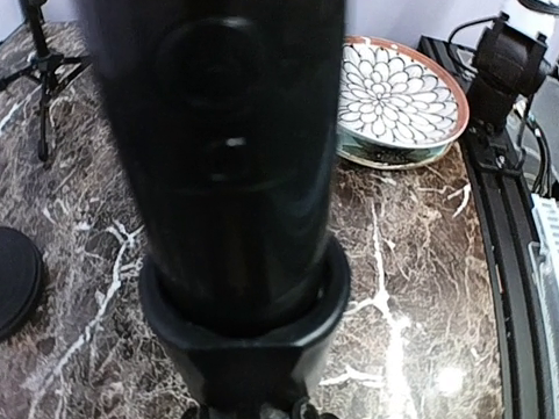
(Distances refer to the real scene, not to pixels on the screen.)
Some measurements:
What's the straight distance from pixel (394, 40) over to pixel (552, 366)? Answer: around 55.9 centimeters
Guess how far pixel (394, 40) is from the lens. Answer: around 63.6 centimeters
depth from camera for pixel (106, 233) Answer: around 32.6 centimeters
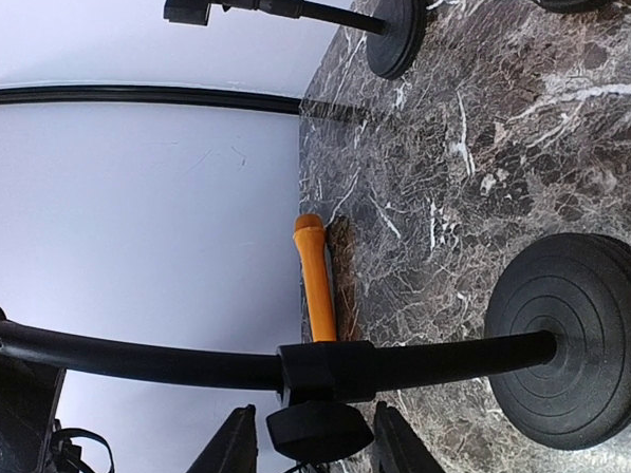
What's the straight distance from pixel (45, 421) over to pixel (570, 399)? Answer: around 25.0 centimeters
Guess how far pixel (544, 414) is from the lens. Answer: around 14.1 centimeters
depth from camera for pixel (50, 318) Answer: around 56.7 centimeters
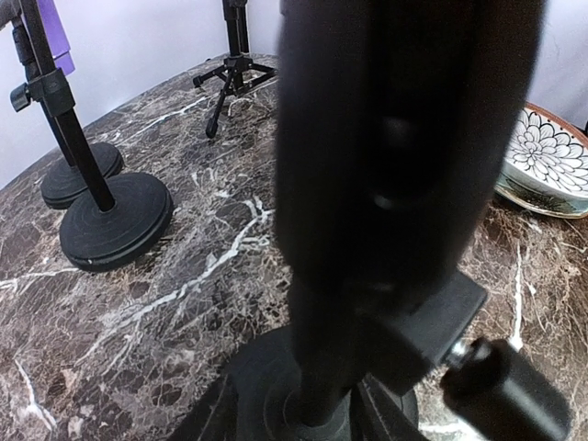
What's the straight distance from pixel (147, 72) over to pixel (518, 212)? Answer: around 61.5 centimeters
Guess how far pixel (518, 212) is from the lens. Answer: around 24.9 centimeters
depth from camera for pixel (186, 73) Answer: around 53.9 centimeters
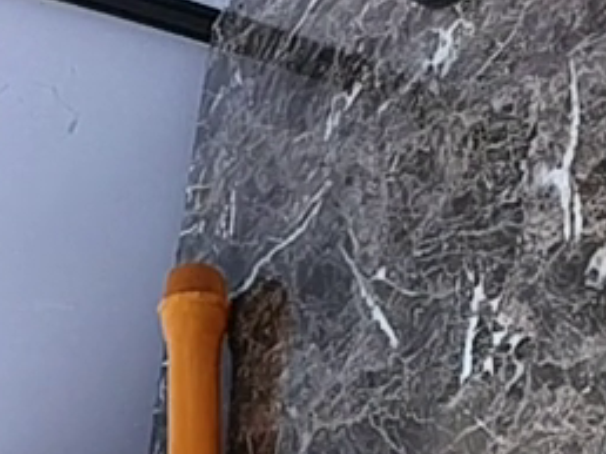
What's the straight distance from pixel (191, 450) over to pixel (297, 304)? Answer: around 11.7 centimeters
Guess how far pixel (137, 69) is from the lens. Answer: around 80.8 centimeters
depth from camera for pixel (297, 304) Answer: around 45.8 centimeters
